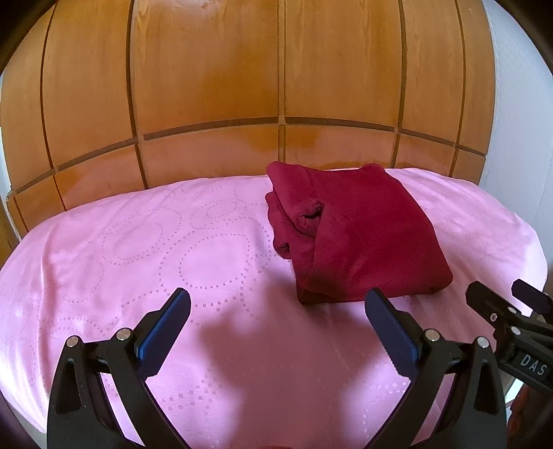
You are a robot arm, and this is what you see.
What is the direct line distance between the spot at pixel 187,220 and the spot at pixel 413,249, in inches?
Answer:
Approx. 13.6 inches
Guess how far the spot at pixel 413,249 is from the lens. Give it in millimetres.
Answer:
Approx. 234 millimetres
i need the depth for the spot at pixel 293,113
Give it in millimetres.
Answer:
Approx. 468 millimetres
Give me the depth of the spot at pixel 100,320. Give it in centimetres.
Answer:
Approx. 18.1 centimetres
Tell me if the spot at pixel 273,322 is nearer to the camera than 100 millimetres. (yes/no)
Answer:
No
